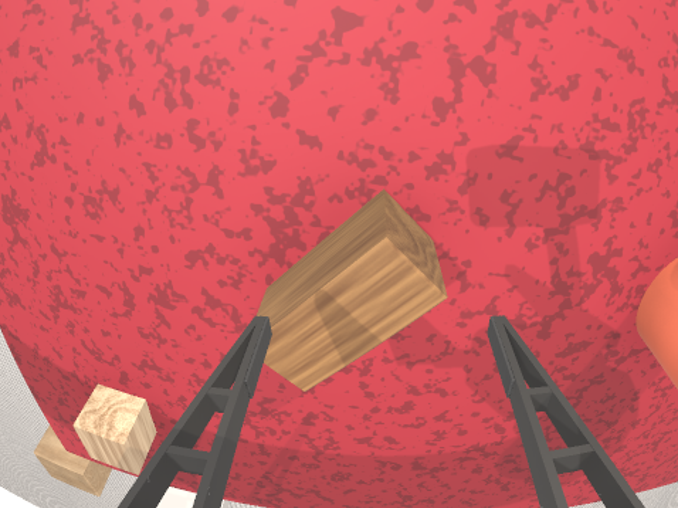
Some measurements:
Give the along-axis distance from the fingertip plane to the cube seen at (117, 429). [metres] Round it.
0.05 metres forward.
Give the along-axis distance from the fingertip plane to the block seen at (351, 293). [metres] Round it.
0.03 metres forward.
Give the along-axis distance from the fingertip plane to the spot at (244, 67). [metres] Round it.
0.08 metres forward.
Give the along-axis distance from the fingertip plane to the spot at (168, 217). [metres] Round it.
0.08 metres forward.
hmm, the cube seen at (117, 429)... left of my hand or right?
Pretty sure it's left.
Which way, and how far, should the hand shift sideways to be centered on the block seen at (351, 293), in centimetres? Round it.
For the block seen at (351, 293): 1 centimetre to the left.
